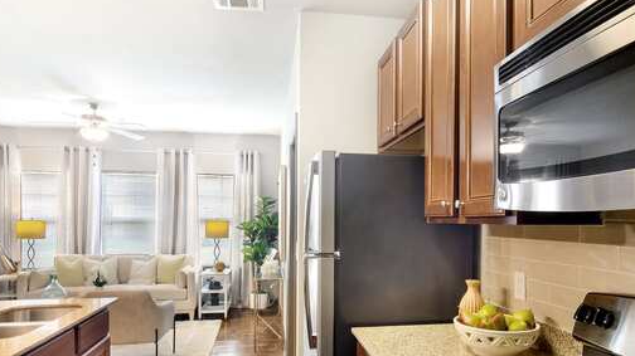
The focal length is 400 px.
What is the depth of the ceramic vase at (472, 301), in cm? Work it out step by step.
Opposite edges: (475, 279), (464, 318)
Real size ≈ 16.1 cm
Apparent size = √((475 − 464)² + (318 − 279)²) = 41 px
Distance from the camera = focal length × real size ÷ apparent size = 400 × 16.1 ÷ 41 = 157.1 cm
